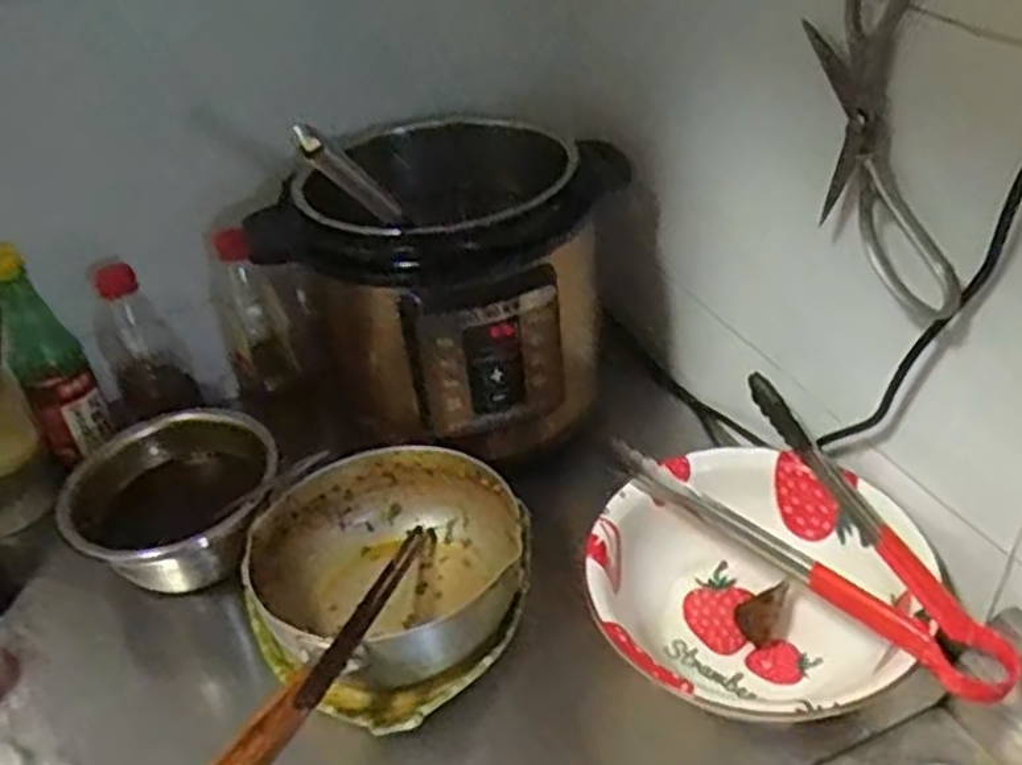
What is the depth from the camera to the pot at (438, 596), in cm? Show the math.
Edges: (240, 572), (531, 572)
Real size parallel to the image plane ≈ 22.2 cm
Apparent size = 531 - 240 = 291 px
Focal length ≈ 930 px
Depth = focal length · real size / apparent size = 930 · 22.2 / 291 = 70.9 cm
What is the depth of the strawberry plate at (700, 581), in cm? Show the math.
Edges: (583, 570), (941, 570)
Real size parallel to the image plane ≈ 25.6 cm
Apparent size = 941 - 583 = 358 px
Depth = focal length · real size / apparent size = 930 · 25.6 / 358 = 66.5 cm
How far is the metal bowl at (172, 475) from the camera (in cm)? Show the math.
Edges: (67, 478), (275, 477)
Real size parallel to the image plane ≈ 17.5 cm
Apparent size = √((275 - 67)² + (478 - 477)²) = 208 px
Depth = focal length · real size / apparent size = 930 · 17.5 / 208 = 78.2 cm
